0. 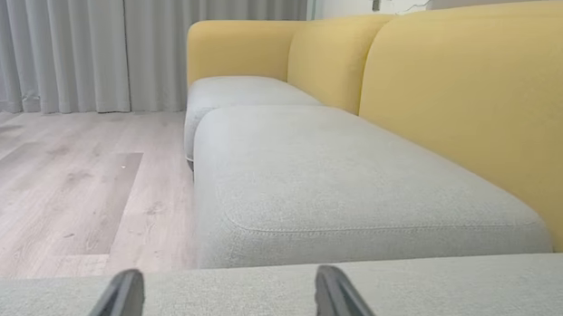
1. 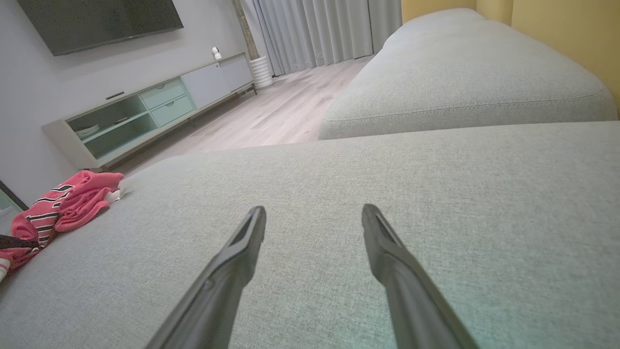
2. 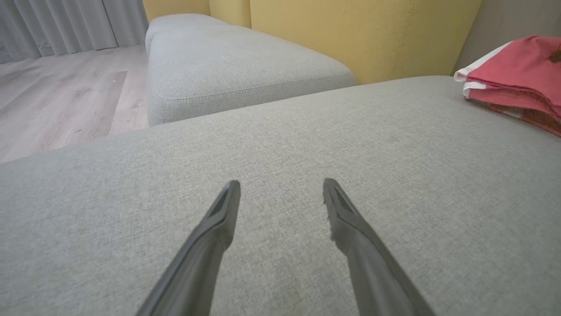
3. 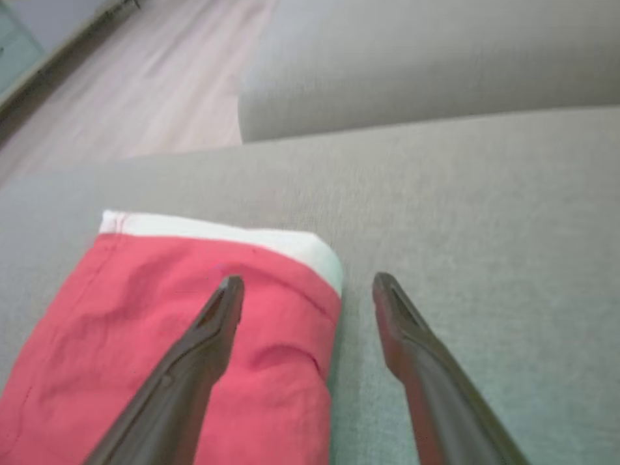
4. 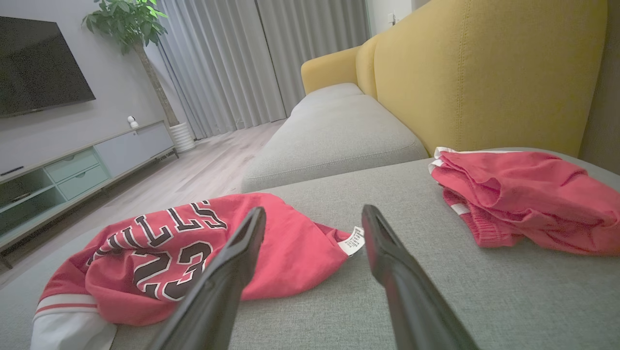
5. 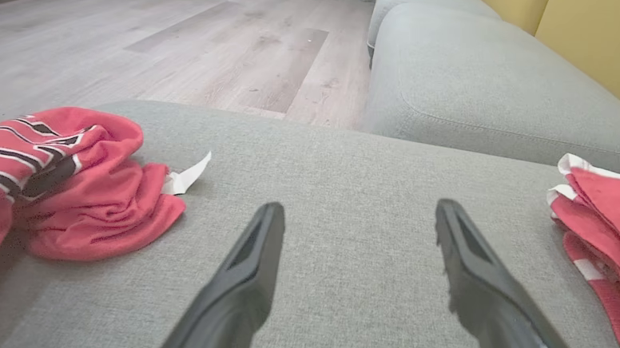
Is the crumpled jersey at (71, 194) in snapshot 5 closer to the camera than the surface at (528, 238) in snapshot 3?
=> no
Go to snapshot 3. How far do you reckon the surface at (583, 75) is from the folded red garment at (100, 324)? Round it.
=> 0.5 meters
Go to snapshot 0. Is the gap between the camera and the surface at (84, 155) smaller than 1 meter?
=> no
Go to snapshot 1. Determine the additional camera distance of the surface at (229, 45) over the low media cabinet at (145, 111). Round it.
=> 1.2 meters
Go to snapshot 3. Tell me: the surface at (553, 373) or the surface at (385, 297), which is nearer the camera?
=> the surface at (385, 297)
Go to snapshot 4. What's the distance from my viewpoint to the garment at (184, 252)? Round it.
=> 0.3 meters
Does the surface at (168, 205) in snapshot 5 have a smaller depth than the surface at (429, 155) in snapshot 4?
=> yes
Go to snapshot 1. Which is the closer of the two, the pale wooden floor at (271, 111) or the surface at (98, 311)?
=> the surface at (98, 311)
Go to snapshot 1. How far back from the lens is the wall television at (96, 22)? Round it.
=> 1.8 meters
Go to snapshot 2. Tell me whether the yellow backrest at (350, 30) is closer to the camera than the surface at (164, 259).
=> no
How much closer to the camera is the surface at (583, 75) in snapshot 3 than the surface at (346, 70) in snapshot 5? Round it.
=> 1.5 meters
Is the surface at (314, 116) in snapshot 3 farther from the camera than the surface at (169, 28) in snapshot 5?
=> no
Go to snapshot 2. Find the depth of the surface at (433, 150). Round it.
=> 0.2 meters
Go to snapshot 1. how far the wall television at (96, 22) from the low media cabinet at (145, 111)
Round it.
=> 0.8 meters
